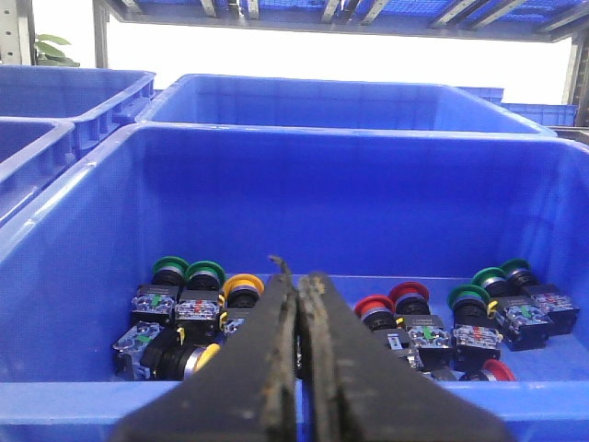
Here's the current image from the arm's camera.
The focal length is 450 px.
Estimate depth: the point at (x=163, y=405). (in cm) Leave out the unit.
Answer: 6.2
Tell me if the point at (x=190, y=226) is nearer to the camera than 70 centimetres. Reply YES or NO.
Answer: YES
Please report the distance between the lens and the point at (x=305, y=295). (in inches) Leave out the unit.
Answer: 4.4
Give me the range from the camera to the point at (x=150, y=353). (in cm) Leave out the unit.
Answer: 33.1
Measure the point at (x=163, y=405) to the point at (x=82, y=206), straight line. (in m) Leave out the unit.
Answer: 0.257
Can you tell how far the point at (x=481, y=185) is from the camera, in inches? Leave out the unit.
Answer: 17.5
